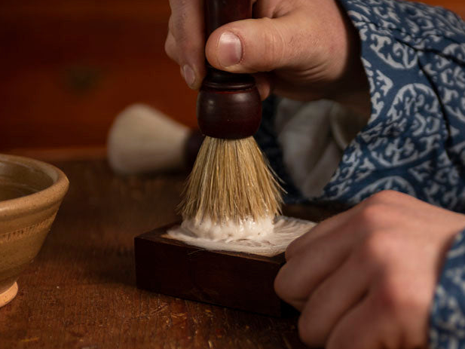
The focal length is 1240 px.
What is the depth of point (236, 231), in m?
0.708
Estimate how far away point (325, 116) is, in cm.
88.6
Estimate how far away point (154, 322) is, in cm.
65.5
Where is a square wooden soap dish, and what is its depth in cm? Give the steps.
Pixel: (215, 267)
Endpoints: (137, 274), (341, 209)
Size in pixels = √((341 - 137)² + (274 - 209)²) = 214 px
Real size ≈ 11.9 cm
Distance = focal length × real size / size in pixels = 1240 × 11.9 / 214 = 69.0 cm
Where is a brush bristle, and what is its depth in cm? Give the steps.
Pixel: (230, 184)
Endpoints: (184, 188), (276, 179)
Size in pixels = √((276 - 184)² + (188 - 179)²) = 92 px
Real size ≈ 5.4 cm
Distance = focal length × real size / size in pixels = 1240 × 5.4 / 92 = 72.8 cm
